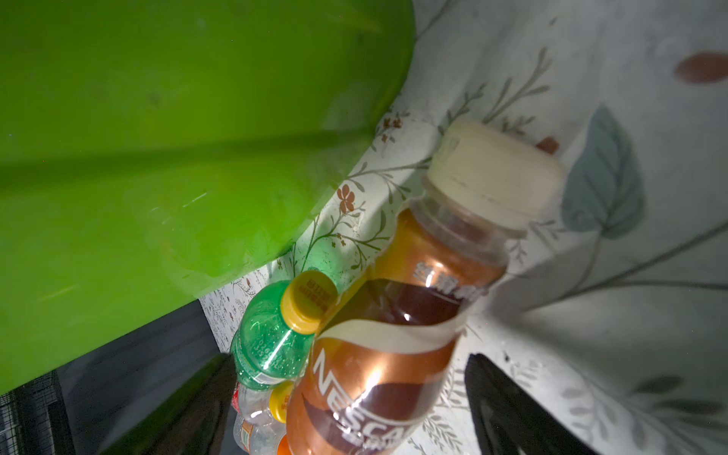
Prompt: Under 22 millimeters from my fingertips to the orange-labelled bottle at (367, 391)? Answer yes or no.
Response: Yes.

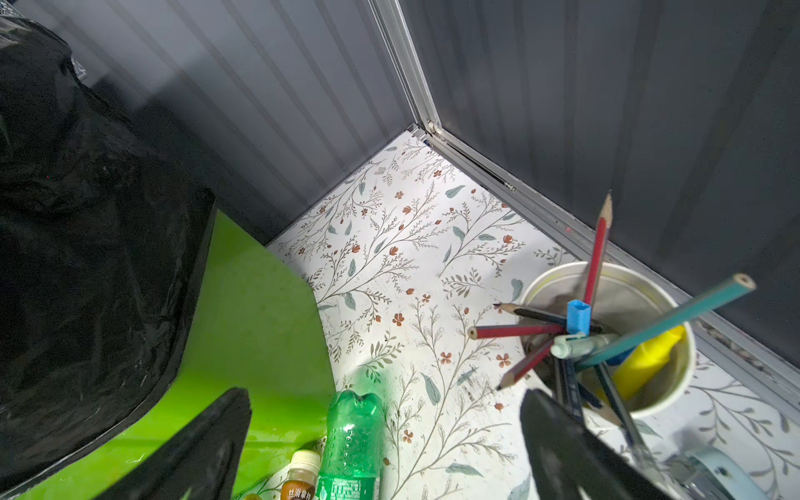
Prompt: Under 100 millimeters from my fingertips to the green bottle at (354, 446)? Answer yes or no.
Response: No.

